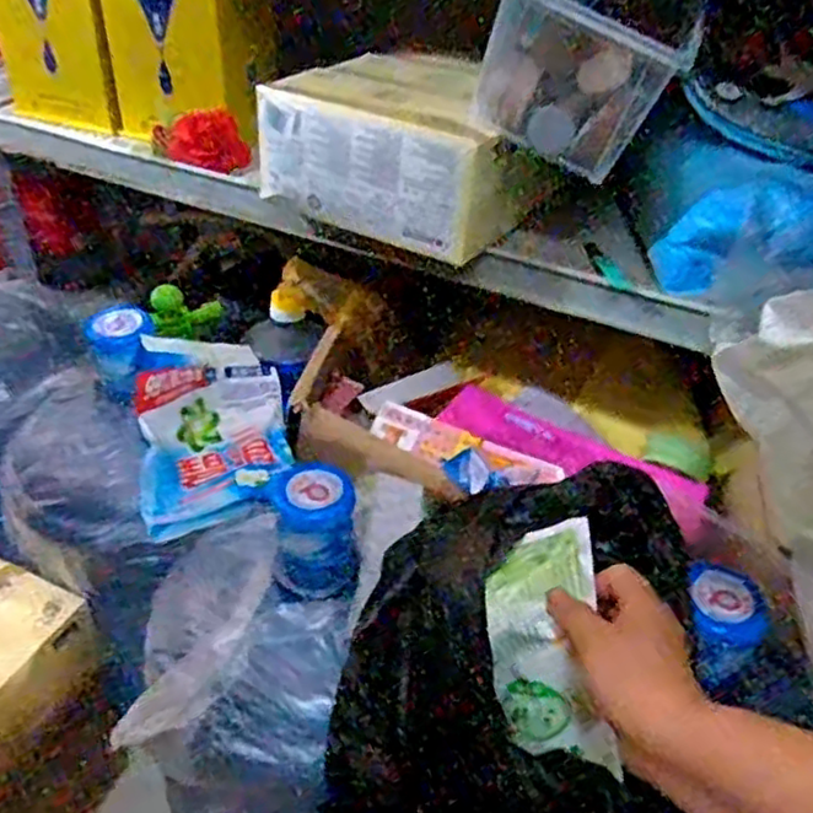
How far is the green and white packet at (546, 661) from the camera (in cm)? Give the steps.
Edge pixels: (581, 517), (618, 780)
Physical size ~ 16.5 cm
Size in pixels = sqrt((618 - 581)**2 + (780 - 517)**2) = 266 px
Focal length ~ 800 px
Depth = focal length * physical size / size in pixels = 800 * 16.5 / 266 = 49.6 cm
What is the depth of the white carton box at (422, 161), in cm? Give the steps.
Edge pixels: (256, 94), (552, 188)
Physical size ~ 29.7 cm
Size in pixels = sqrt((552 - 256)**2 + (188 - 94)**2) = 311 px
Depth = focal length * physical size / size in pixels = 800 * 29.7 / 311 = 76.4 cm
